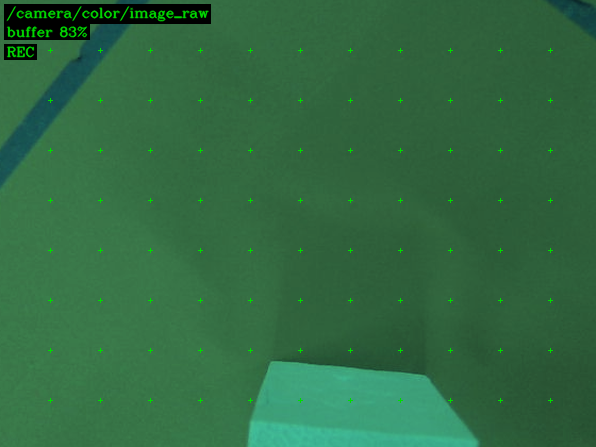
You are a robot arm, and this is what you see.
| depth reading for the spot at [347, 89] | 19.7 centimetres |
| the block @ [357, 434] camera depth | 12.5 centimetres |
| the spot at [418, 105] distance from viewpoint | 19.5 centimetres |
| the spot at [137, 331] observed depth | 19.7 centimetres |
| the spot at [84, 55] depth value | 20.1 centimetres |
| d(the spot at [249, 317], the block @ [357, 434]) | 8.0 centimetres |
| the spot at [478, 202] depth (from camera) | 19.3 centimetres |
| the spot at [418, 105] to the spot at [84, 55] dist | 13.5 centimetres |
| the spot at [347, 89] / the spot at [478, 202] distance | 6.8 centimetres |
